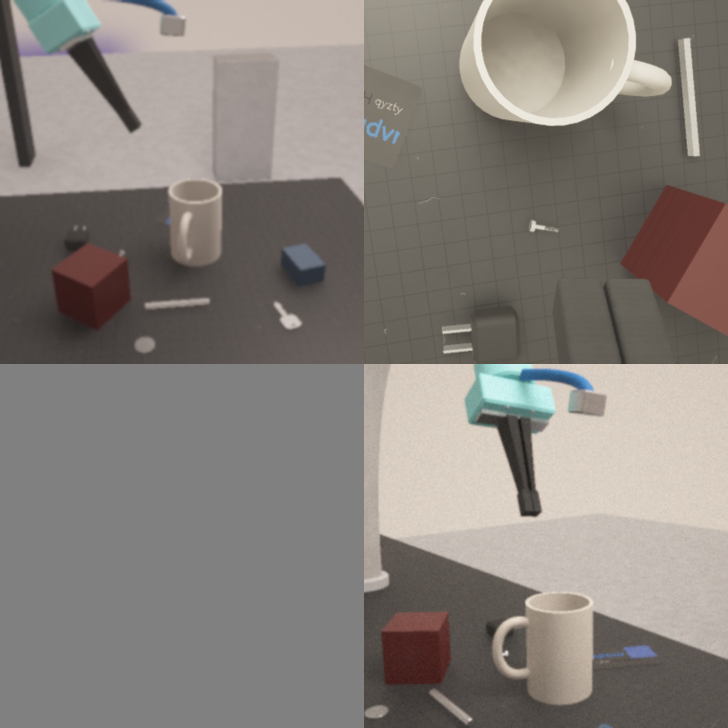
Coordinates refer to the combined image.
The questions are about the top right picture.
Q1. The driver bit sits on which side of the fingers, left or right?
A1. right

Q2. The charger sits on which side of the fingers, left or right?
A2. left

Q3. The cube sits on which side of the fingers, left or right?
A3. right

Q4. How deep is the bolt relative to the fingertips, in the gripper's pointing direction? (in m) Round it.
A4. 0.13 meters

